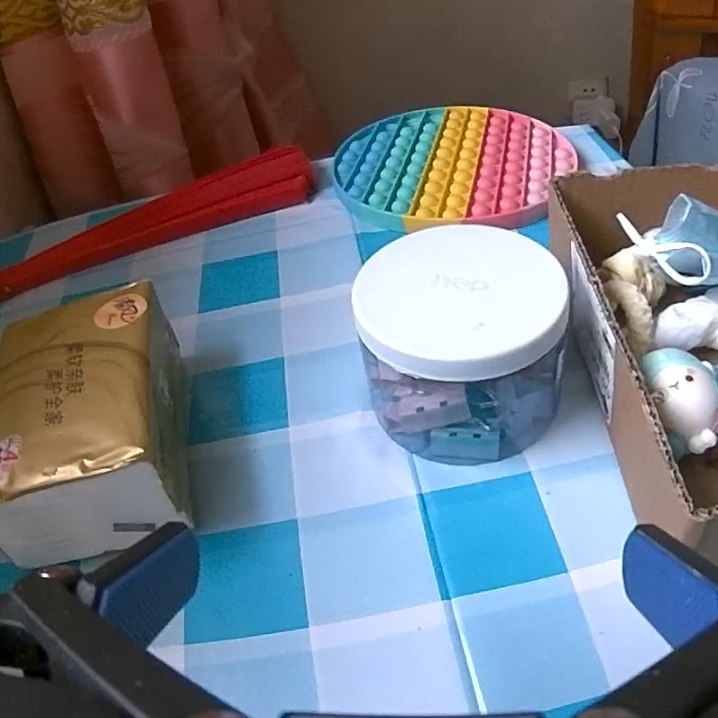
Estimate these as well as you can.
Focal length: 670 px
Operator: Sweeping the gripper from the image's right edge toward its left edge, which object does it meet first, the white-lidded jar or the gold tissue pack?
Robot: The white-lidded jar
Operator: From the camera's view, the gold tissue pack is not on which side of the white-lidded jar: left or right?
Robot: Right
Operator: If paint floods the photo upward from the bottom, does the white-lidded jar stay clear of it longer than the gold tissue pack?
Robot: Yes
